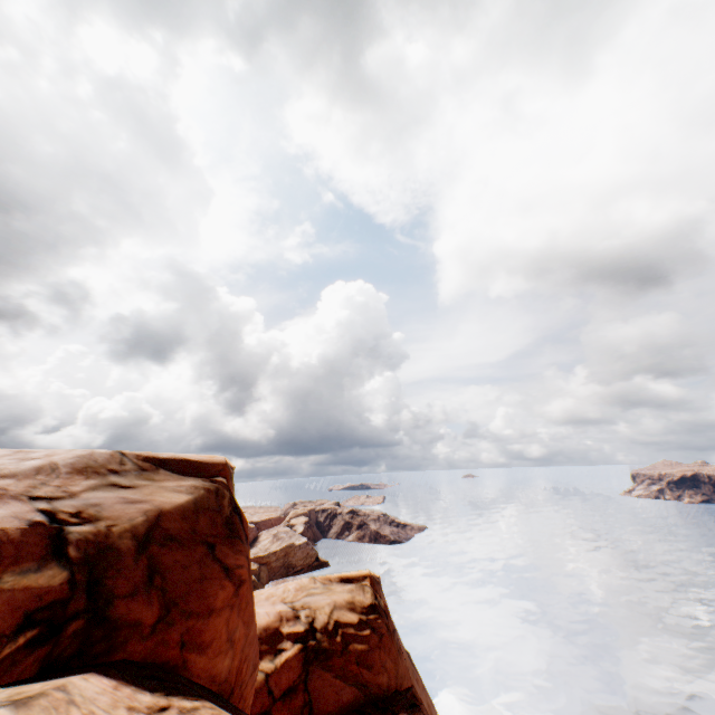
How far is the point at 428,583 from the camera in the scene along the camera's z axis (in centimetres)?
7769

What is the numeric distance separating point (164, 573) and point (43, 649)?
230cm

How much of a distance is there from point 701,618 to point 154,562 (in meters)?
85.1

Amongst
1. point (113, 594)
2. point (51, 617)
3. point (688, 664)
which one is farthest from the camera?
point (688, 664)

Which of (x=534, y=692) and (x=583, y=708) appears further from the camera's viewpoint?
(x=534, y=692)

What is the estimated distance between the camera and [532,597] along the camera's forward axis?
223 ft

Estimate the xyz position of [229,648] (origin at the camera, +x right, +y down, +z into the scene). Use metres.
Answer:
(-2.81, 6.40, 7.86)

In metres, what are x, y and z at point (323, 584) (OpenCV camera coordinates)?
(-2.36, 15.75, 24.77)

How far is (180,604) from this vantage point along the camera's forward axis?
7.03m

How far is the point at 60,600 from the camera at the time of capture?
5.48 meters

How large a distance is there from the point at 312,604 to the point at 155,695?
19.4 m

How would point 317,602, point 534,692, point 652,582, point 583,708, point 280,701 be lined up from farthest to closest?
point 652,582 → point 534,692 → point 583,708 → point 317,602 → point 280,701

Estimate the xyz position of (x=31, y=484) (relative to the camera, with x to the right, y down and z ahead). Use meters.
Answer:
(-6.76, 2.63, 7.43)

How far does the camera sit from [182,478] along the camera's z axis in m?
10.1

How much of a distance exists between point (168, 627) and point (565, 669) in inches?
2384

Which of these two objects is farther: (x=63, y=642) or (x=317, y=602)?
(x=317, y=602)

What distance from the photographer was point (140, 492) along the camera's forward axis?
28.6 feet

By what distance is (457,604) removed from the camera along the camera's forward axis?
6638 centimetres

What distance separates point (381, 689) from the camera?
63.9ft

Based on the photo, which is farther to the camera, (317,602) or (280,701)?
(317,602)

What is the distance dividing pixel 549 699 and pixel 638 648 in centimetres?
1935

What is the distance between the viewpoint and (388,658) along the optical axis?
2067 cm

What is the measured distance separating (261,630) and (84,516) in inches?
626
